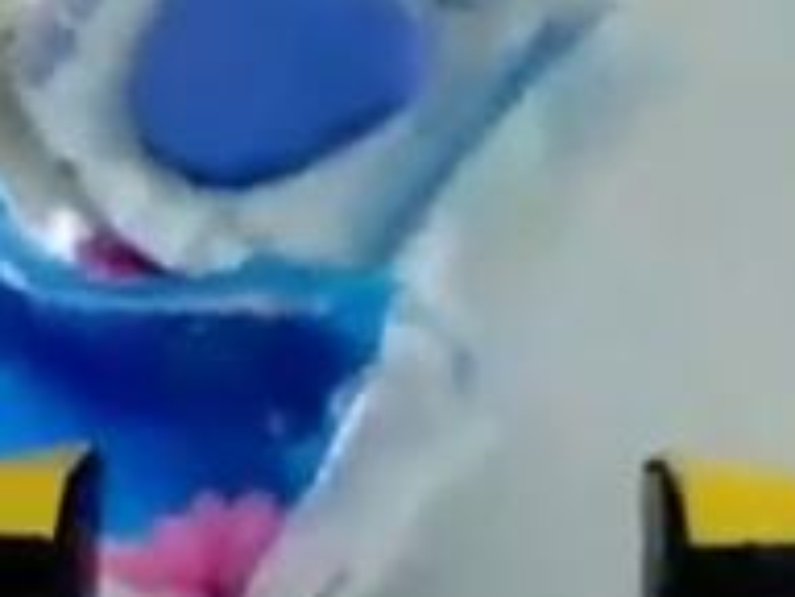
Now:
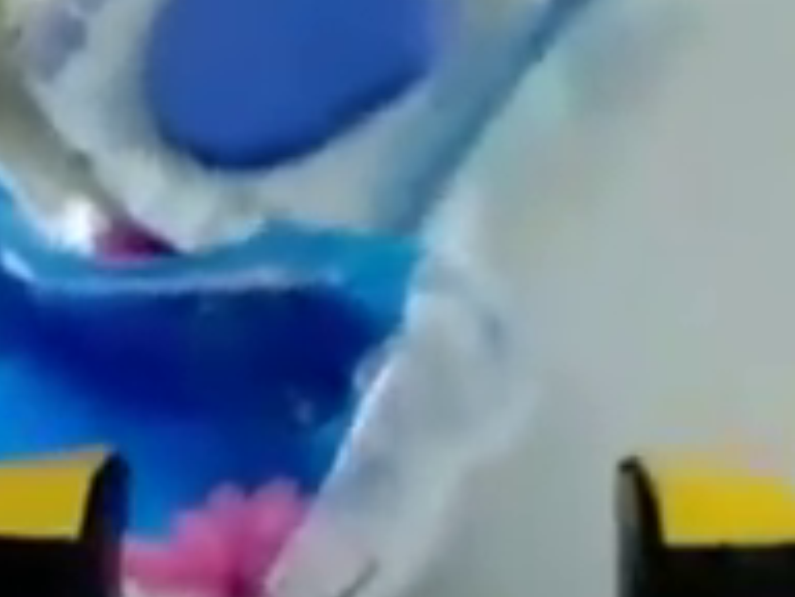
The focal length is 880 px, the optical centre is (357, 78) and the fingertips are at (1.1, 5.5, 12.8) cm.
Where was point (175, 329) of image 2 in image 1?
[167, 346]
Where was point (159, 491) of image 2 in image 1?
[140, 496]
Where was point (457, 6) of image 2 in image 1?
[439, 41]
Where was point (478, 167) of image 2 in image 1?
[452, 204]
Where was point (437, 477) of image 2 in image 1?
[406, 497]
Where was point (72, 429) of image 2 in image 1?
[57, 430]
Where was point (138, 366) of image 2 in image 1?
[129, 378]
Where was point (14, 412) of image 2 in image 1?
[3, 414]
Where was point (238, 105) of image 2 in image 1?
[223, 123]
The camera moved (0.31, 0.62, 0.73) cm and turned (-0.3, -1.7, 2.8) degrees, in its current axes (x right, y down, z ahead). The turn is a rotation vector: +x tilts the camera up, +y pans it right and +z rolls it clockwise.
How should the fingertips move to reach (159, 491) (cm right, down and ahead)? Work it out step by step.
In image 1: (140, 496)
Lens distortion: significant, but it mostly cancels in the depth
Without the rotation = (140, 496) rotated by (0.3, 1.7, -2.8) degrees = (188, 497)
Parallax in x = 188 - 159 = 29 px
Pixels from centre = 188 - 357 = -169 px
Depth = (focal length * move right - pixels from centre * move ahead) / parallax = (880 * 0.31 - (-169) * 0.73) / 29 = (272.8 - (-123.37)) / 29 = 396.17 / 29 = 13.7 cm
Right of the camera ≈ -3.4 cm
Down from the camera ≈ 7.1 cm
Offset = (right, down, depth) - fingertips = (-3.4, 7.1, 13.7) - (1.1, 5.5, 12.8) = (-4.5, 1.6, 0.9) cm
Between the fingers? maybe
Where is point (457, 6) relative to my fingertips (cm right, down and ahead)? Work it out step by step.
In image 1: (439, 41)
Lens distortion: small
Without the rotation = (439, 41) rotated by (0.3, 1.7, -2.8) degrees = (463, 32)
Parallax in y = 32 - 6 = 26 px
Pixels from centre = 32 - 78 = -46 px
Depth = (focal length * move down - pixels from centre * move ahead) / parallax = (880 * 0.62 - (-46) * 0.73) / 26 = (545.6 - (-33.58)) / 26 = 579.18 / 26 = 22.3 cm
Right of the camera = (x - centre x) * depth / focal length = (457 - 357) * 22.3 / 880 = 2.5 cm
Down from the camera = (y - centre y) * depth / focal length = (6 - 78) * 22.3 / 880 = -1.8 cm
Offset = (right, down, depth) - fingertips = (2.5, -1.8, 22.3) - (1.1, 5.5, 12.8) = (1.4, -7.3, 9.5) cm
Between the fingers? no
